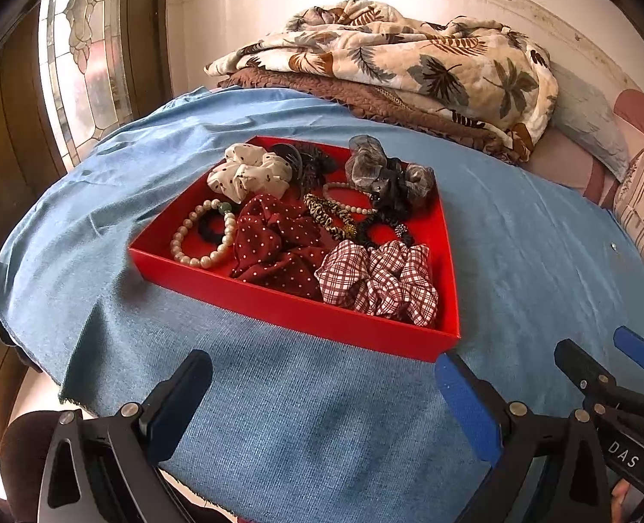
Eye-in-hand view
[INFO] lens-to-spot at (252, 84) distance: 61.1 cm.
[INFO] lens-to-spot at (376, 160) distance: 25.1 cm.
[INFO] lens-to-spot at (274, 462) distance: 11.5 cm.
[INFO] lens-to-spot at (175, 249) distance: 19.7 cm.
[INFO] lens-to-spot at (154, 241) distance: 18.7 cm.
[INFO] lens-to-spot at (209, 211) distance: 23.2 cm.
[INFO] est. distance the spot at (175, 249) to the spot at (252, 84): 64.9 cm.
